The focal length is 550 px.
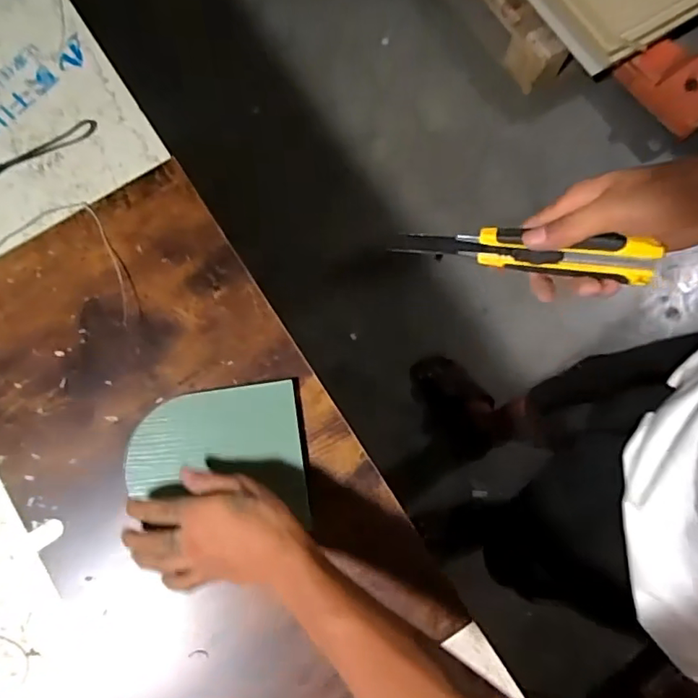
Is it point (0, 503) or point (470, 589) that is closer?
point (0, 503)

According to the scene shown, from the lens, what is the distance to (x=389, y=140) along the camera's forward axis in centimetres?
176.5

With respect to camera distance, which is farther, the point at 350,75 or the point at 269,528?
the point at 350,75

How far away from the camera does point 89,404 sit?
1.790 feet

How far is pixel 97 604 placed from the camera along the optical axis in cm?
50.5

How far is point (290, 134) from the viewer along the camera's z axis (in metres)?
1.716

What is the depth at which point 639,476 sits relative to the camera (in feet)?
1.541

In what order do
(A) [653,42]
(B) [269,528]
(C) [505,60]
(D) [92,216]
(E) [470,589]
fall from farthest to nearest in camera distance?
(C) [505,60] → (A) [653,42] → (E) [470,589] → (D) [92,216] → (B) [269,528]

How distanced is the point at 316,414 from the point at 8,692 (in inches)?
15.12

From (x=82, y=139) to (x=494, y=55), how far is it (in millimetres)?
1467

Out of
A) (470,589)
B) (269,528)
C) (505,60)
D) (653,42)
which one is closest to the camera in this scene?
(269,528)

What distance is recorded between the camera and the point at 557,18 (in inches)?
59.95

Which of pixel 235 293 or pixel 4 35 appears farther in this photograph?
pixel 4 35

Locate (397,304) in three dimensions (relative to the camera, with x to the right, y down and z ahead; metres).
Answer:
(0.122, -0.113, 1.432)

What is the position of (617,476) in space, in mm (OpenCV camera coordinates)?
(248, 119, 524)

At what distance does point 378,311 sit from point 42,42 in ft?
3.064

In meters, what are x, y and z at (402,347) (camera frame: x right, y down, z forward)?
(0.133, -0.003, 1.406)

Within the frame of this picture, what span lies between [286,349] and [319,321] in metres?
0.833

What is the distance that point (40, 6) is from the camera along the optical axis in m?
0.656

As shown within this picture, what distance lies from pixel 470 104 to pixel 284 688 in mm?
1696

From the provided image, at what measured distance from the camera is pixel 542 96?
170.9cm

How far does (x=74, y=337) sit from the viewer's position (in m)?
0.559

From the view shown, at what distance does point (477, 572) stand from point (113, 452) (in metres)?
1.001
